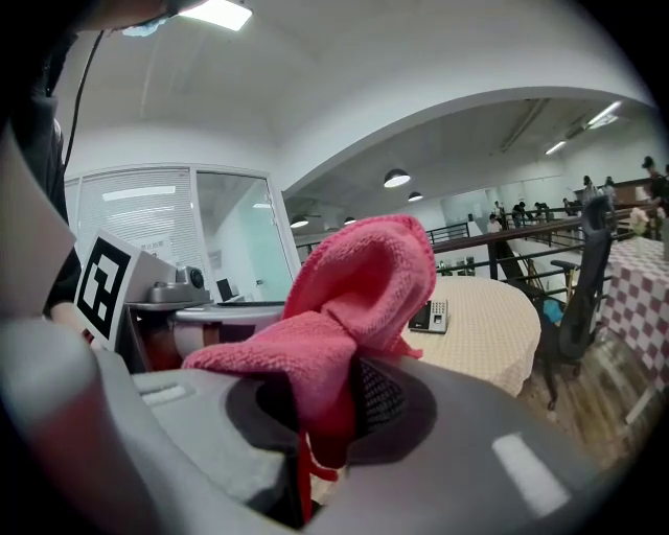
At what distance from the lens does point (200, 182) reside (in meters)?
1.41

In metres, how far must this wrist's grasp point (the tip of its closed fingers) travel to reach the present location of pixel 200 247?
1.91

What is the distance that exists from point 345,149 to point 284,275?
75.37 inches

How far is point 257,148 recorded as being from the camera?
2011mm

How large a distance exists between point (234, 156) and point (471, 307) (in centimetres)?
292.3

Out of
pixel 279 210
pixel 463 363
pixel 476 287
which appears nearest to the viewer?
pixel 463 363

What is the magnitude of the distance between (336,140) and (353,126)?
28.3cm

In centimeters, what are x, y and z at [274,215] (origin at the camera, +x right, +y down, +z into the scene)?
(-92.8, -75.0, 222.7)

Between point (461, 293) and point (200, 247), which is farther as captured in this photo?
point (200, 247)

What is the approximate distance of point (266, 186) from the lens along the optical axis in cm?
220.8

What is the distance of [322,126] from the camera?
5.828 ft

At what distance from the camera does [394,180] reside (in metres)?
3.13

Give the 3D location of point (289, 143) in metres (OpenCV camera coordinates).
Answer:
(-0.778, -2.018, 2.172)

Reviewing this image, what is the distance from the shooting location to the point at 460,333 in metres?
0.50

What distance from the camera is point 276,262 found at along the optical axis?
2.40 meters

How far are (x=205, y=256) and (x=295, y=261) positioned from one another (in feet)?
4.02

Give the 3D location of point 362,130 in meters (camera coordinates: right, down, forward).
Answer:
(0.302, -1.569, 1.483)

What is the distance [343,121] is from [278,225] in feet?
5.49

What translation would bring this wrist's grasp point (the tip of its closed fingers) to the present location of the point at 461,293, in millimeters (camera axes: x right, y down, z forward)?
(772, 116, 702)

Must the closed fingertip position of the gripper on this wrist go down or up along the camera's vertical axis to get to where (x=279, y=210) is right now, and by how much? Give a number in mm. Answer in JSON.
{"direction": "up", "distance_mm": 890}

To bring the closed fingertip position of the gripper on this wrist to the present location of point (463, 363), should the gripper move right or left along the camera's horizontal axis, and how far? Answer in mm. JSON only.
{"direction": "right", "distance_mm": 414}

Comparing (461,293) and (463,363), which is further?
(461,293)

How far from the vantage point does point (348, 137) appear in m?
1.59

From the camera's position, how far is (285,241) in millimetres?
2267

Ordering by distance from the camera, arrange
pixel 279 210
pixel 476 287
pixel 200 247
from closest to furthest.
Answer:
1. pixel 476 287
2. pixel 200 247
3. pixel 279 210

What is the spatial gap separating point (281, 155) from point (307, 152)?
642 millimetres
